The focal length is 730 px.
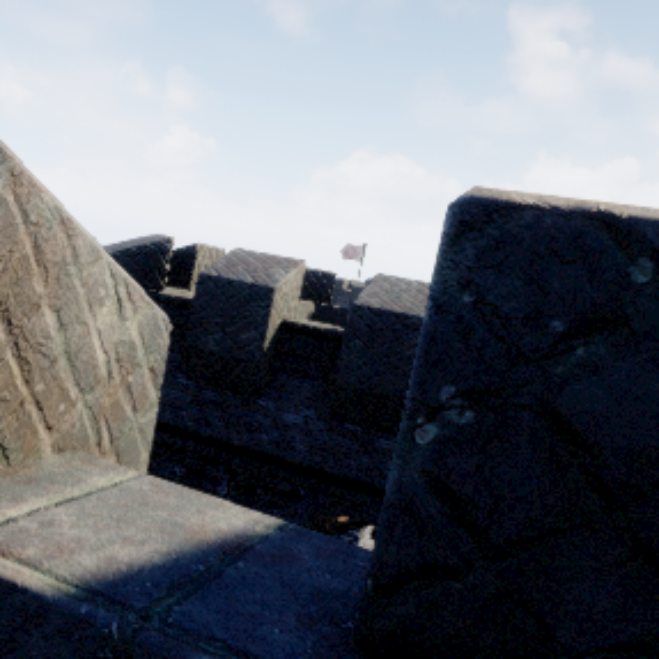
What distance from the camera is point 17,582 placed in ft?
4.89

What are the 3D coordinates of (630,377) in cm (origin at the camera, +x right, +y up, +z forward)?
(52, -9, 142)

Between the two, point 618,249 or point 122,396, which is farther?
point 122,396

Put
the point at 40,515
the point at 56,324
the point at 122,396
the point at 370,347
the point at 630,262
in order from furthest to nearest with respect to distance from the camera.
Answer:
the point at 370,347 > the point at 122,396 > the point at 56,324 > the point at 40,515 > the point at 630,262

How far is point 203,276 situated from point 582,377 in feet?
34.7

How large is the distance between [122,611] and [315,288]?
20985mm

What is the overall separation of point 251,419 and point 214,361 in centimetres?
115

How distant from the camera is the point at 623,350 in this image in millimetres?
1424

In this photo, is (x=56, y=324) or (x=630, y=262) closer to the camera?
(x=630, y=262)

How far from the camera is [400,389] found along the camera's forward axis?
35.5ft

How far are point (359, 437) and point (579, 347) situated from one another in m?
10.2

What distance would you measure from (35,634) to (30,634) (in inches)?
0.5

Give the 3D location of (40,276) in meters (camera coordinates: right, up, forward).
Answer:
(-0.89, 0.16, 2.13)

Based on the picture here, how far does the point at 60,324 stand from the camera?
228cm

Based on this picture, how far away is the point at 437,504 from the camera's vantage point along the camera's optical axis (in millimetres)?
1515

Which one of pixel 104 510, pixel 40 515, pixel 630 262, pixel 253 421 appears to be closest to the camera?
pixel 630 262

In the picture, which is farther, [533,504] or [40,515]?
[40,515]

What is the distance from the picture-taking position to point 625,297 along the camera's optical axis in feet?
4.67

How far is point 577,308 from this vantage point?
144 centimetres

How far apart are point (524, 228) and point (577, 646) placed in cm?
78

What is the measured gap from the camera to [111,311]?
255cm

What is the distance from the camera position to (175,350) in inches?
488

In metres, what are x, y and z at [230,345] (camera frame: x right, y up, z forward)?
(-1.63, -0.27, 11.54)
